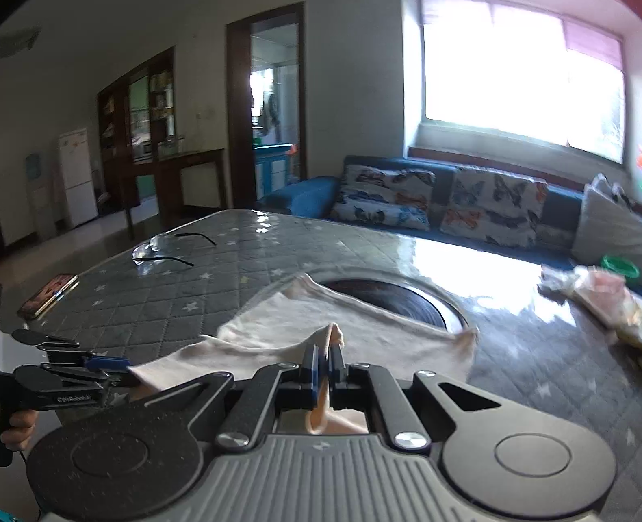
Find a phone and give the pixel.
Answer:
(49, 294)

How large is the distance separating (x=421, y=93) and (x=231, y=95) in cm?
170.5

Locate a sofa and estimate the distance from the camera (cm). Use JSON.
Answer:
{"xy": [423, 201], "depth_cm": 176.3}

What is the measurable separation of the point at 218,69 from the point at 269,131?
1.627 metres

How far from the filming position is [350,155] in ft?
6.741

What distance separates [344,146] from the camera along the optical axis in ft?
6.944

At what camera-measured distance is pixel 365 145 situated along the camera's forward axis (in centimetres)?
205.0

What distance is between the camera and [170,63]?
255.5 cm

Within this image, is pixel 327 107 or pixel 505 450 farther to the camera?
pixel 327 107

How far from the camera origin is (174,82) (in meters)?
2.612

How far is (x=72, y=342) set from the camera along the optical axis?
231mm

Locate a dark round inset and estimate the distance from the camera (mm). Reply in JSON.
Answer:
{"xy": [387, 298], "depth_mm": 436}

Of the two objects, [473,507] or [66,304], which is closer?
[473,507]

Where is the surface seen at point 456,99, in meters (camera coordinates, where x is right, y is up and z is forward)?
(1.185, 1.447, 2.201)

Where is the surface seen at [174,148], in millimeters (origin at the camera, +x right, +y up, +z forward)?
(-1494, 1179, 2696)

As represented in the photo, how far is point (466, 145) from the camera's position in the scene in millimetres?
2171

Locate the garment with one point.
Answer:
[322, 318]

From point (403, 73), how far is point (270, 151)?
2066 mm

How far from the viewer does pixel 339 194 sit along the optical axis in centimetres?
194.5

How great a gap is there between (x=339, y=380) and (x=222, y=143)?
2.943 metres

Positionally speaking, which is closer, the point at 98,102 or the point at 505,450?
the point at 505,450
